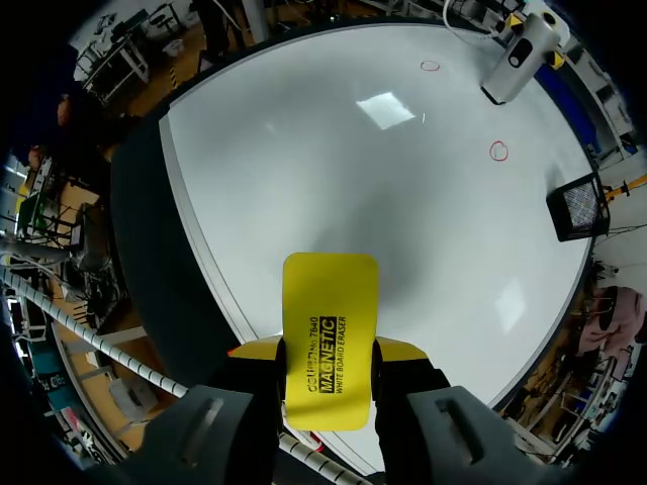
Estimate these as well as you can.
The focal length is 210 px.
Which is the more faraway one, point <438, 337> or the yellow eraser at pixel <329, 338>?
a. the yellow eraser at pixel <329, 338>
b. point <438, 337>
b
Which is the more faraway one, point <463, 373> or point <164, 174>?
a. point <463, 373>
b. point <164, 174>
b
Which is the more faraway one, point <163, 140> or point <206, 375>?
a. point <163, 140>
b. point <206, 375>
a
Which is the more faraway one, point <359, 383> or point <148, 250>?
a. point <359, 383>
b. point <148, 250>
b
